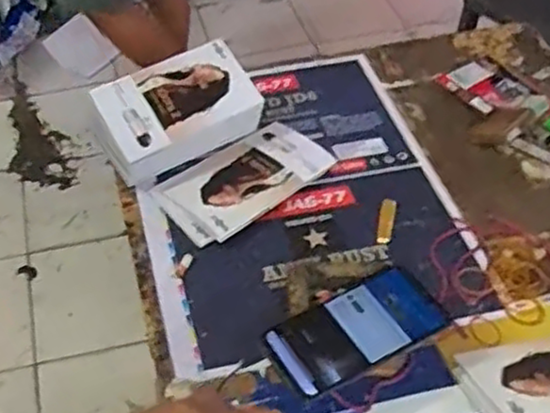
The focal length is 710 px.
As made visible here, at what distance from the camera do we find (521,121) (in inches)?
34.05

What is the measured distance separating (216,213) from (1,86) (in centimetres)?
154.1

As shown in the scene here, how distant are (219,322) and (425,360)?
0.639 feet

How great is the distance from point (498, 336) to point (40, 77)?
5.689 feet

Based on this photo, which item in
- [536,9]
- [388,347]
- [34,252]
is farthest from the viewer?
[34,252]

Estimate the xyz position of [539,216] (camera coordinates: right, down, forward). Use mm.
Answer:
(282, 10, 815)

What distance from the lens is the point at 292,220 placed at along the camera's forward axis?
31.11 inches

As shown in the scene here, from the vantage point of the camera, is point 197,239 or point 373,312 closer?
point 373,312

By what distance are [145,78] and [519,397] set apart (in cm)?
50.5

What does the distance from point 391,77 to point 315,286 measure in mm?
381

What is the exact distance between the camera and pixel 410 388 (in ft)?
2.19

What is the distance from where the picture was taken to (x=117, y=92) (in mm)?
807

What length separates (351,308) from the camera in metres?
0.66

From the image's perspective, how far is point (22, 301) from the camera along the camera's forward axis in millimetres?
1609

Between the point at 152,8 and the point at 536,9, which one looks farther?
the point at 152,8

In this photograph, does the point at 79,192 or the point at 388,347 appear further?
the point at 79,192

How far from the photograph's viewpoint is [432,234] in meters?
0.78

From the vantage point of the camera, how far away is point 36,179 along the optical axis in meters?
1.85

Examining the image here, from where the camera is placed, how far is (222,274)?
2.423 ft

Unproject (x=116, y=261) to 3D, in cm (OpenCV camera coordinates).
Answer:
(-38.0, 13.2, 167.9)

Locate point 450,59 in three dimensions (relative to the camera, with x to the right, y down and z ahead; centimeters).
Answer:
(23.4, -19.8, 99.8)

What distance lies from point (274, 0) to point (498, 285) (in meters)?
1.81

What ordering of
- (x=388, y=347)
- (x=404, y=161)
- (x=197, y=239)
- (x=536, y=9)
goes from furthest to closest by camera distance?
(x=536, y=9), (x=404, y=161), (x=197, y=239), (x=388, y=347)
